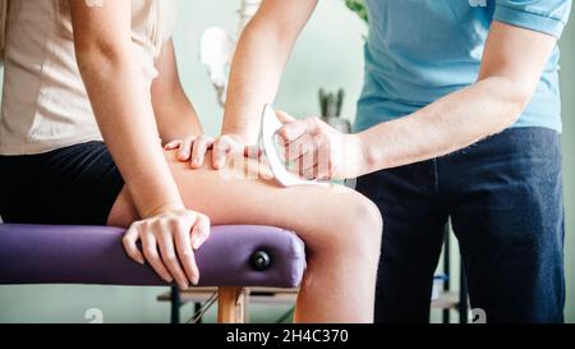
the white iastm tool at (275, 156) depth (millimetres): 1363
